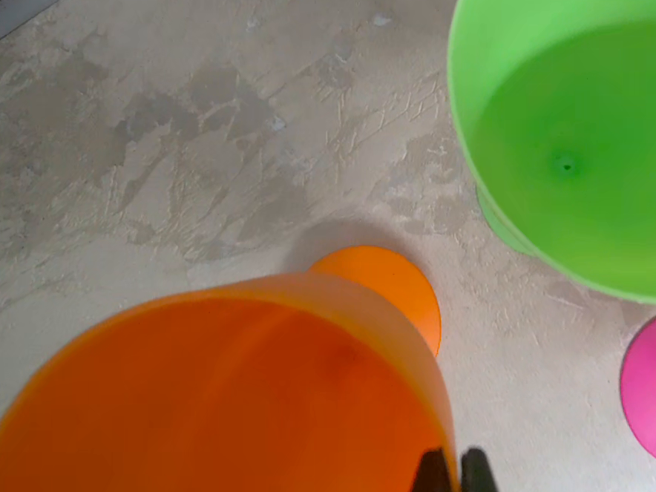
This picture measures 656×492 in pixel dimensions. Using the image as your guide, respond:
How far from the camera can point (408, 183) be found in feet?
0.849

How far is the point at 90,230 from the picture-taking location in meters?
0.311

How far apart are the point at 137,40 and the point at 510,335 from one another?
0.824 feet

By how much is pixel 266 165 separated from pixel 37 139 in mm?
129

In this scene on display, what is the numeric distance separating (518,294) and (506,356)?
3.0 centimetres

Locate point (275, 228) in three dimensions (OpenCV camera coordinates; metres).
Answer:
(-0.024, -0.010, 0.280)

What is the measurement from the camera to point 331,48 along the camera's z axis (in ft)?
0.886

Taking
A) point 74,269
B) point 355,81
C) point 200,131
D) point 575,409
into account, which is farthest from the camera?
point 74,269

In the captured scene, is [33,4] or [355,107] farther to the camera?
[33,4]

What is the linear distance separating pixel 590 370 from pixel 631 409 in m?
0.026

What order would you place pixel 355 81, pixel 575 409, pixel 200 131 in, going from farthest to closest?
pixel 200 131 > pixel 355 81 > pixel 575 409

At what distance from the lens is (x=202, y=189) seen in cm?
29.2

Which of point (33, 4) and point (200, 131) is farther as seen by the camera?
point (33, 4)

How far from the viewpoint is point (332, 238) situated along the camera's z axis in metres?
0.271

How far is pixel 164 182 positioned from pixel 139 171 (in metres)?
0.015

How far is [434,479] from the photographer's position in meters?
0.085

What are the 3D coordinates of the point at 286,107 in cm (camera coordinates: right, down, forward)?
(-2.0, -7.1, 27.8)

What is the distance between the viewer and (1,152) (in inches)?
12.84

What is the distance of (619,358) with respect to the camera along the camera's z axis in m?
0.228

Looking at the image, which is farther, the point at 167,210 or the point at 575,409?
the point at 167,210

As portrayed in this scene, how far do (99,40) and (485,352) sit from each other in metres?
0.264

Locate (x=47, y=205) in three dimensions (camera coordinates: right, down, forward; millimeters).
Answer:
(-144, -23, 318)

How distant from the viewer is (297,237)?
0.908 feet
